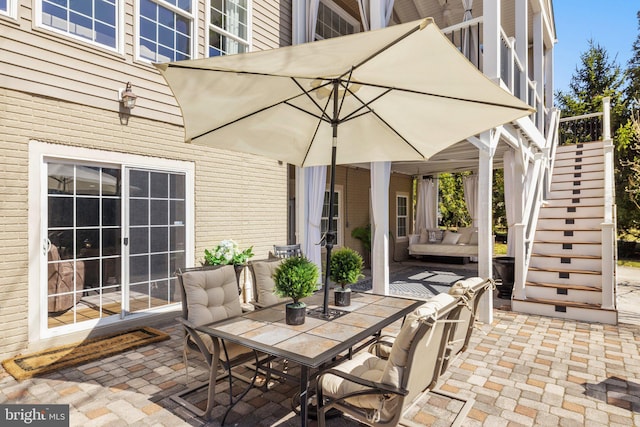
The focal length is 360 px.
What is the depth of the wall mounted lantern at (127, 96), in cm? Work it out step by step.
Opposite edges: (128, 81), (128, 110)
Actual size ≈ 34.9 cm
Size in pixels = 110 - 81 = 29 px
Distance from the camera = focal length · actual size / size in pixels = 360 · 34.9 / 29 = 433.2 cm
